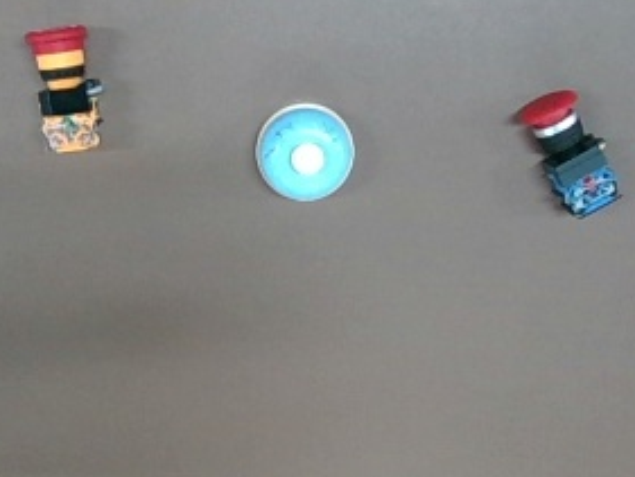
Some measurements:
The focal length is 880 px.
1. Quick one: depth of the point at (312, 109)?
56.4 cm
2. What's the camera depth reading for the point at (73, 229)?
58.5 cm
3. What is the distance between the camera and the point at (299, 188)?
56.0 cm
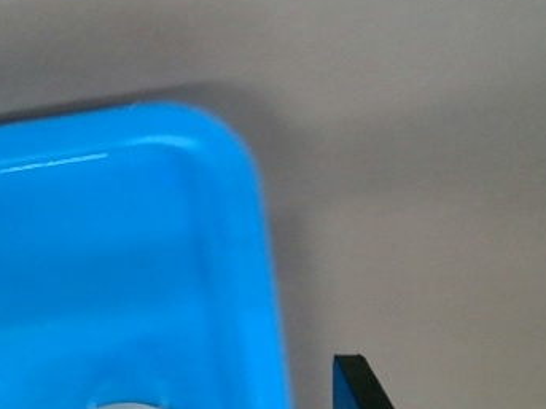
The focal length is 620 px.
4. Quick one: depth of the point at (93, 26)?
22.5 cm
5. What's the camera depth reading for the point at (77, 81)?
23.3 cm
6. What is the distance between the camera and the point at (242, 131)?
24.8 cm
